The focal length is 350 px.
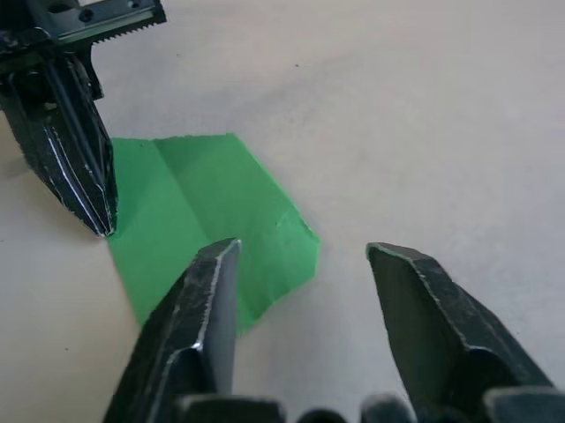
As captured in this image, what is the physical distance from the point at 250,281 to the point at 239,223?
0.026 meters

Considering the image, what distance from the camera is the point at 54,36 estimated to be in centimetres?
12.3

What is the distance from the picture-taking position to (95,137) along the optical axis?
14.4 cm

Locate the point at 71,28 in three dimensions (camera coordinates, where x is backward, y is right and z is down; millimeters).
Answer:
(-127, -78, -68)

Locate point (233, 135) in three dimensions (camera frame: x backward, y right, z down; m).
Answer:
(-0.168, -0.024, -0.036)

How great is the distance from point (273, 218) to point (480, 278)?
0.078m

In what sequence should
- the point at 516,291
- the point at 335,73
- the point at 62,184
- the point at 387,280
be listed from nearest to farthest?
the point at 387,280, the point at 516,291, the point at 62,184, the point at 335,73

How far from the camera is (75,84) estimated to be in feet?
0.459

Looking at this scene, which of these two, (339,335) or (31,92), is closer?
(339,335)

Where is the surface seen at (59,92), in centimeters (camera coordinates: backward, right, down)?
(-13.5, -8.8, -4.7)

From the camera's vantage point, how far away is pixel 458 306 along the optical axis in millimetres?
65

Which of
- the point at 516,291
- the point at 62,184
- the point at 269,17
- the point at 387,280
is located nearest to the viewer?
the point at 387,280

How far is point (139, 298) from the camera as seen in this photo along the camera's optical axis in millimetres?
132

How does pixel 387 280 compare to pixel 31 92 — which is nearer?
pixel 387 280

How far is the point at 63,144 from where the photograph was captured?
139 millimetres

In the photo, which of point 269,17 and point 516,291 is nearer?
point 516,291

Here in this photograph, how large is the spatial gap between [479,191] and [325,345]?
8.4cm

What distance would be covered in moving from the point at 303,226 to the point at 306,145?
4.3cm

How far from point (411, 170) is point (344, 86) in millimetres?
60

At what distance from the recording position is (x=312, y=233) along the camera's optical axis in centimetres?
13.4

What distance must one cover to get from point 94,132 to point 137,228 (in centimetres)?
4.4

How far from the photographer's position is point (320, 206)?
140 mm

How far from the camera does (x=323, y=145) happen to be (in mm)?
157
